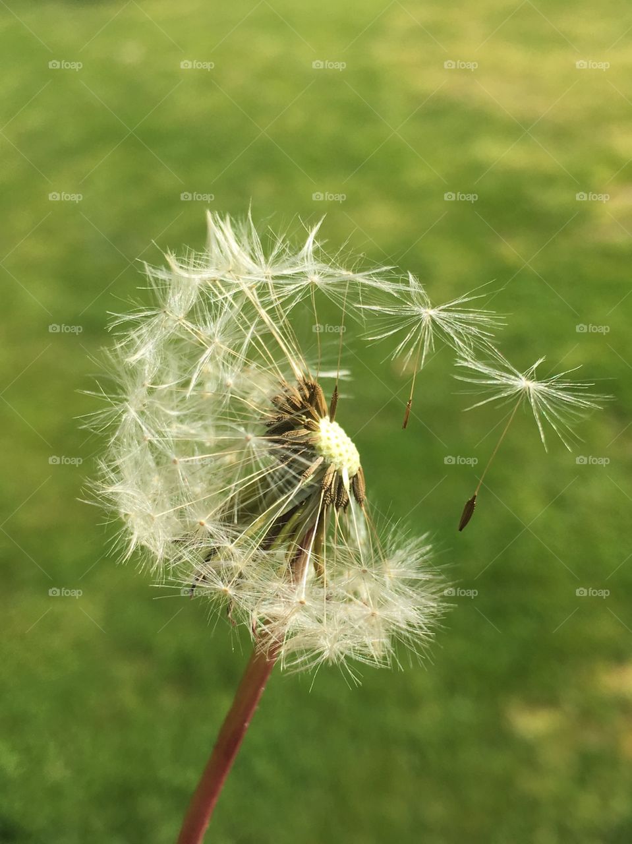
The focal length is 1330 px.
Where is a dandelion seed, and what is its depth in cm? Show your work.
Pixel: (532, 392)
Edge pixels: (469, 409), (592, 384)
Span in pixels = √((592 - 469)² + (409 - 384)²) = 126 px
Actual span ≈ 1.2 cm
Distance from the camera = focal length · actual span / span in pixels = 1330 · 1.2 / 126 = 12.7 cm
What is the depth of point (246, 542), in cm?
11.8
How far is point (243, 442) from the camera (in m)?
0.121
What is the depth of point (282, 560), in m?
0.119
